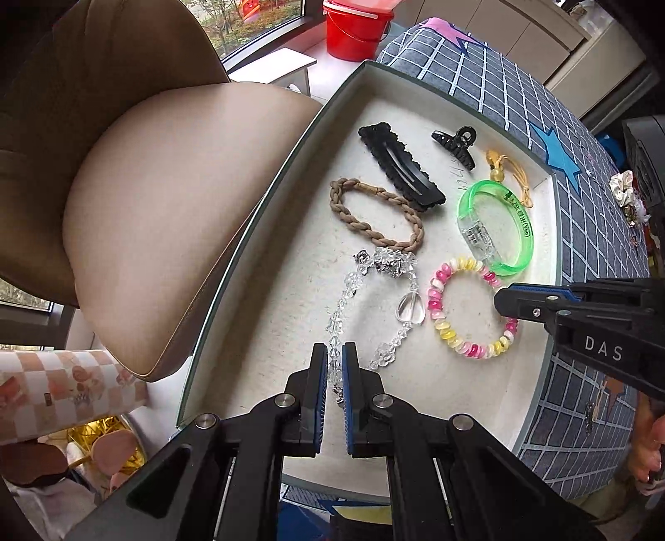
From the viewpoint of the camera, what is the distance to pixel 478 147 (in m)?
0.191

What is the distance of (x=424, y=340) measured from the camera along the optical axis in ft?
0.502

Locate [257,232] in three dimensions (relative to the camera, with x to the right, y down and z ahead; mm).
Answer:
(-40, -27, 127)

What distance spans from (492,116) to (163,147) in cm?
45.4

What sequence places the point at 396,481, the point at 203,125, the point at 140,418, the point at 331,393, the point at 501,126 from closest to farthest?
the point at 396,481 < the point at 331,393 < the point at 501,126 < the point at 203,125 < the point at 140,418

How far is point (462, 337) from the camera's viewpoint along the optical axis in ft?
0.512

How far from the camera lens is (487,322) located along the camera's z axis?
0.161m

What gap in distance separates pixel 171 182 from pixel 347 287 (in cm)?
29.9

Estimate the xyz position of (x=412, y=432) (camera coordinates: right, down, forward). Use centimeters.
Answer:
(2.2, 4.1, 6.1)

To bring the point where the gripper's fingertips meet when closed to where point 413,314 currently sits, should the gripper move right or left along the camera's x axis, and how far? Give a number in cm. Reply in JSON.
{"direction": "right", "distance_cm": 4.9}

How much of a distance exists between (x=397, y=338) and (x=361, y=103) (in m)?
0.192

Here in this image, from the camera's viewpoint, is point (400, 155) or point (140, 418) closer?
point (400, 155)

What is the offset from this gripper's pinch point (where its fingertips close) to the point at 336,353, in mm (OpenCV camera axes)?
(1, 4, 10)

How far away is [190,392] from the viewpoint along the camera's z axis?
106 mm

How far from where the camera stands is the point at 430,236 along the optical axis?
0.542 ft

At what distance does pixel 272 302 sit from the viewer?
14.7 centimetres

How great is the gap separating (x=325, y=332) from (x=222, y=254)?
19.0cm

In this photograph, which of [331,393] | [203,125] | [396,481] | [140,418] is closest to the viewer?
[396,481]

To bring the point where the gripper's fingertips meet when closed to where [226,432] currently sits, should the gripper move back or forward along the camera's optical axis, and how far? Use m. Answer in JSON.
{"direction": "back", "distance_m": 0.068}

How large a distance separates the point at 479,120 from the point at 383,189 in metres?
0.127

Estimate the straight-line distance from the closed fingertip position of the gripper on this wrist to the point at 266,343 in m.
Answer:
0.042

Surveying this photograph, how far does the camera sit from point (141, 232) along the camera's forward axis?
0.860 ft

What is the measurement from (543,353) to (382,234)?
0.149m

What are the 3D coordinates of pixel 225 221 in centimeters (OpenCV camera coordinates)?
(-13.0, -7.5, 27.8)

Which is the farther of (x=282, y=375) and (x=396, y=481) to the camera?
(x=282, y=375)

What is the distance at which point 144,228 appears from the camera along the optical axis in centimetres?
26.3

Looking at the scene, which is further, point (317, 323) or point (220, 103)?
point (220, 103)
